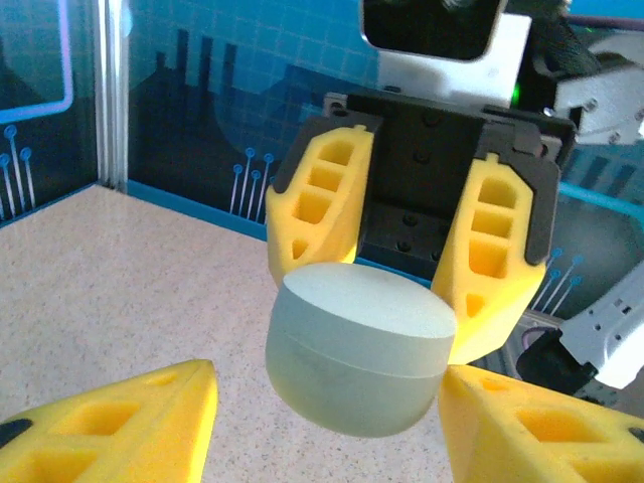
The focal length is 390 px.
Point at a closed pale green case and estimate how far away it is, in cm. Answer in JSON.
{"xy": [352, 352], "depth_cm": 6.9}
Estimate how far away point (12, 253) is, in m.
0.53
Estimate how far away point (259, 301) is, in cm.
57.0
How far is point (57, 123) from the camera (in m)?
0.64
